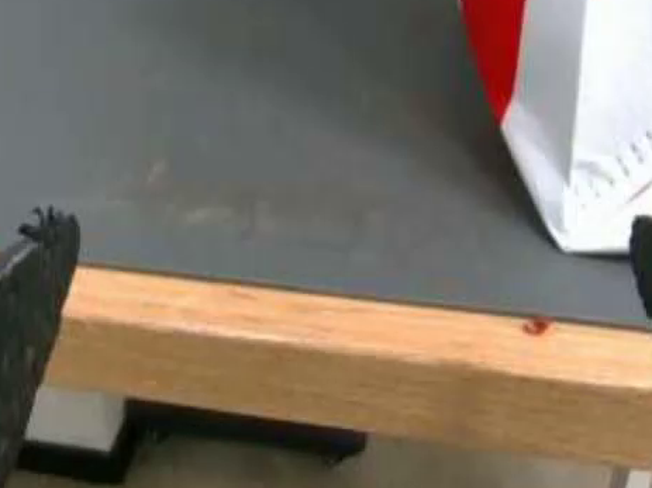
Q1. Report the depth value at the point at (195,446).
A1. Approximately 1275 mm

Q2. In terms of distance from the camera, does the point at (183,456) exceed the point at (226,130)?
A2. Yes

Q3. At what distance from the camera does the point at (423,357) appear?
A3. Approximately 217 mm

